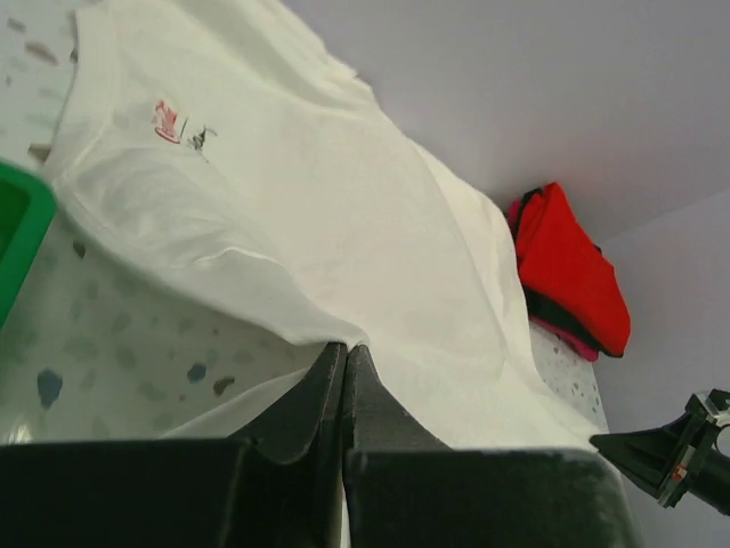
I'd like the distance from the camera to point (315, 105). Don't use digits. fifty-one centimetres
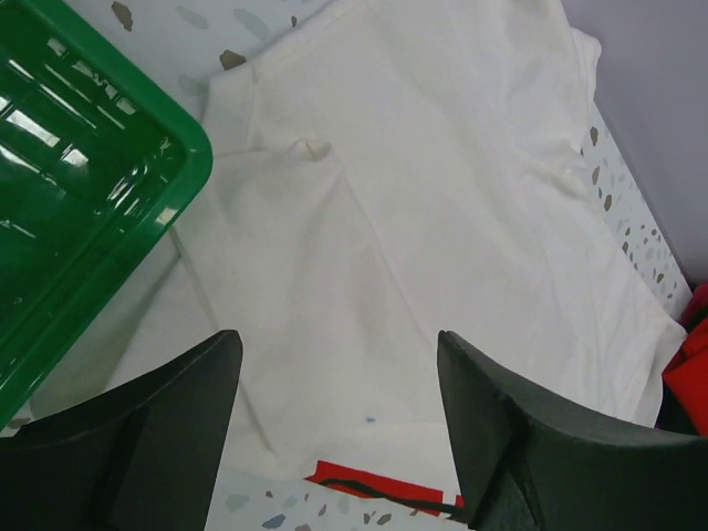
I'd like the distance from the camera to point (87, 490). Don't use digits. six centimetres
